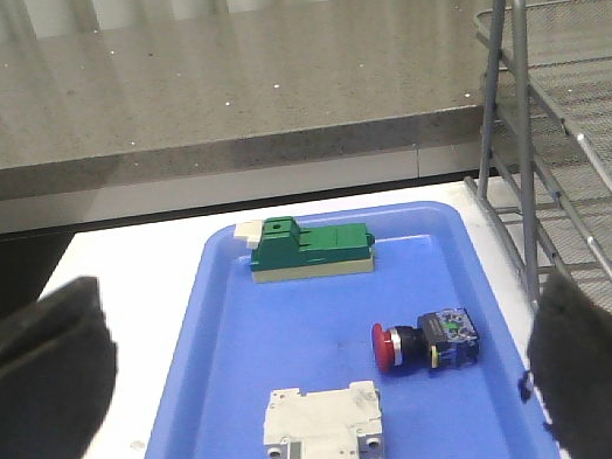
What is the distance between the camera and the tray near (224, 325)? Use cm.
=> 52.3 centimetres
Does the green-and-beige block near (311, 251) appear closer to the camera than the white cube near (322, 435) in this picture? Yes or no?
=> no
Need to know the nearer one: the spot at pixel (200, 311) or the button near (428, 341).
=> the button near (428, 341)
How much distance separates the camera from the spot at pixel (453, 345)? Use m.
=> 0.428 metres
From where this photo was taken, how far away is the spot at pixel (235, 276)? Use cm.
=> 57.9 centimetres
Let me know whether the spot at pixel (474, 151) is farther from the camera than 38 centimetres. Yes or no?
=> yes
